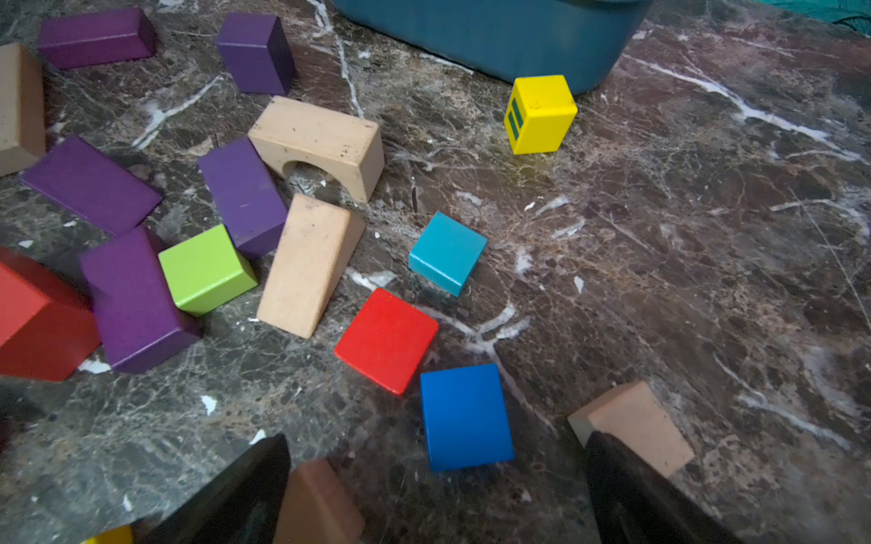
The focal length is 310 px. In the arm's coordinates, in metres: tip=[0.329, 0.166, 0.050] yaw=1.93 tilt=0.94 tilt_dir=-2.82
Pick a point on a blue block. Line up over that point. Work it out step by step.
Blue block: at (463, 418)
Spot straight below the gripper: (432, 453)
Offset right in the image ≈ 0.011 m
Offset up in the image ≈ 0.011 m
Image right, in the arm's axes = (cos(yaw), sin(yaw)) = (cos(1.93), sin(1.93)) = (-0.352, 0.936)
Image up, in the arm's axes = (-sin(yaw), cos(yaw)) = (-0.936, -0.352)
Move = offset right × image right + offset up × image up = 0.011 × (-0.352, 0.936) + 0.011 × (-0.936, -0.352) = (-0.014, 0.006) m
Goal = tip + move = (0.329, 0.166) + (-0.014, 0.006) = (0.315, 0.172) m
Length of the move = √((-0.014)² + 0.006²) = 0.015 m
Lined up before moving (within 0.02 m)? 0.015 < 0.02, so yes
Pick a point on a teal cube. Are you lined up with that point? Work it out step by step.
Teal cube: at (447, 252)
Spot straight below the gripper: (432, 453)
Offset right in the image ≈ 0.008 m
Offset up in the image ≈ 0.080 m
Image right, in the arm's axes = (cos(yaw), sin(yaw)) = (cos(1.93), sin(1.93)) = (-0.352, 0.936)
Image up, in the arm's axes = (-sin(yaw), cos(yaw)) = (-0.936, -0.352)
Move = offset right × image right + offset up × image up = 0.008 × (-0.352, 0.936) + 0.080 × (-0.936, -0.352) = (-0.078, -0.021) m
Goal = tip + move = (0.329, 0.166) + (-0.078, -0.021) = (0.251, 0.145) m
Length of the move = √((-0.078)² + (-0.021)²) = 0.081 m
Lined up (within 0.02 m)? 0.081 ≥ 0.02, so no
